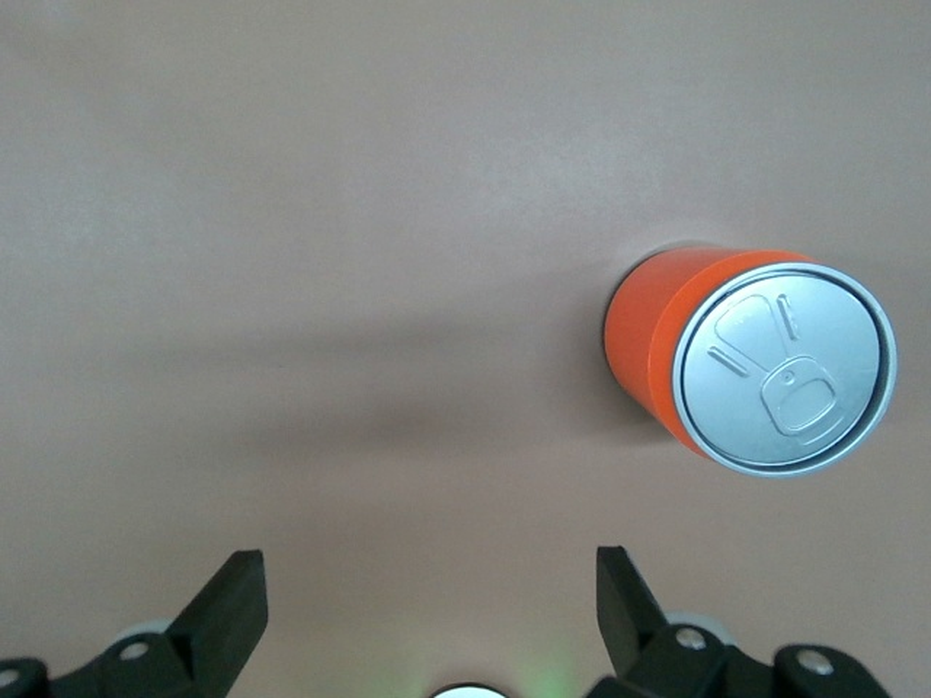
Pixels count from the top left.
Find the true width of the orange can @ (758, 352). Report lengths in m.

~0.165 m

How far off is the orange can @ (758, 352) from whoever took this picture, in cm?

~41.3 cm

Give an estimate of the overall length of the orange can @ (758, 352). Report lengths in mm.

~245 mm

